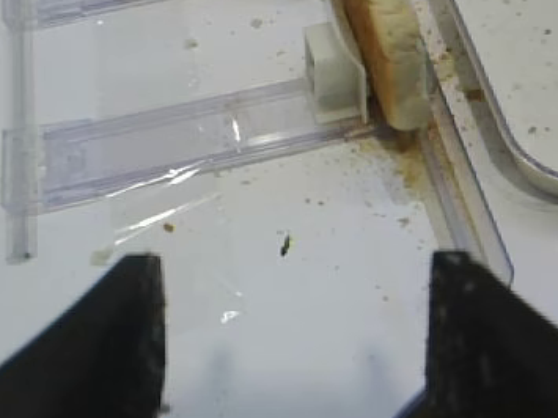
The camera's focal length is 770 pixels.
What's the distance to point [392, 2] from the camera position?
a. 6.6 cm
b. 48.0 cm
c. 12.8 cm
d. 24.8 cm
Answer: d
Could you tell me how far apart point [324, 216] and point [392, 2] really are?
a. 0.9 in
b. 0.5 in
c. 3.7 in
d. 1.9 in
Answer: c
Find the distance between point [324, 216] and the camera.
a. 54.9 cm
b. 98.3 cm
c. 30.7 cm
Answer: c
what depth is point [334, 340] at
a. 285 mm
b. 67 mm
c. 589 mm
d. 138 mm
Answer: a
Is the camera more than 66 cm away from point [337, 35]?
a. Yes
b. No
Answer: b
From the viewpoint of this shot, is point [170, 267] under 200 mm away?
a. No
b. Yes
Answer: a
